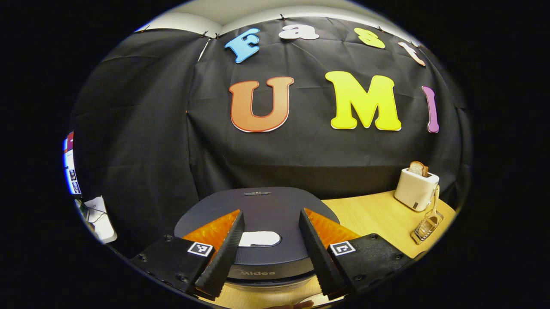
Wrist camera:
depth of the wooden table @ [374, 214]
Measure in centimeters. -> 35.2
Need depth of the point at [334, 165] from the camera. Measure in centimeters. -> 50.5
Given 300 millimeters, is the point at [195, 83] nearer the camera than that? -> no
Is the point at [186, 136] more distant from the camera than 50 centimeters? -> yes
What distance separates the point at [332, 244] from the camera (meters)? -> 0.067
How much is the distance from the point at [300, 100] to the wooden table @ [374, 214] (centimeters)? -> 57.8
